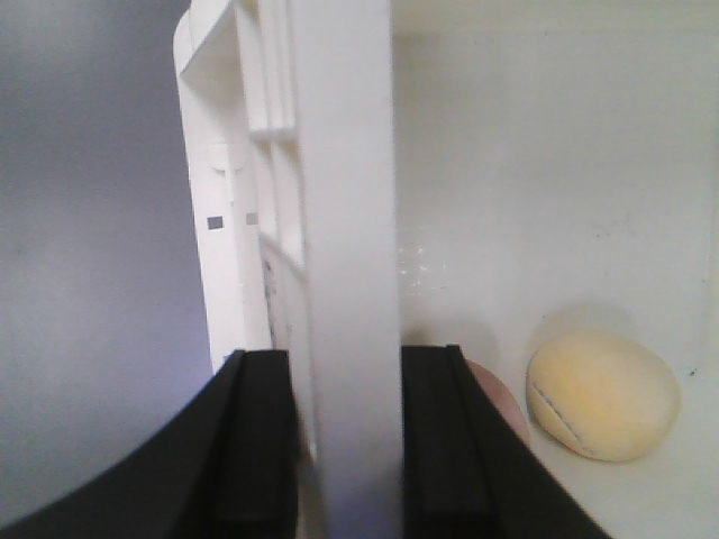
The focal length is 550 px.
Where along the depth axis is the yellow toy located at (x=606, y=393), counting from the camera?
12.0in
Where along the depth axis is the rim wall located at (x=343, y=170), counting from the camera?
2.9in
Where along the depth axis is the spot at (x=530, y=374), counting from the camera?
13.6in
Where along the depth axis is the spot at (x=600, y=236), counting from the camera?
14.4in
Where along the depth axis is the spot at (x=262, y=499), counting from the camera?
2.8in
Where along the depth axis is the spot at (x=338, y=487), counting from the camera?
3.1in
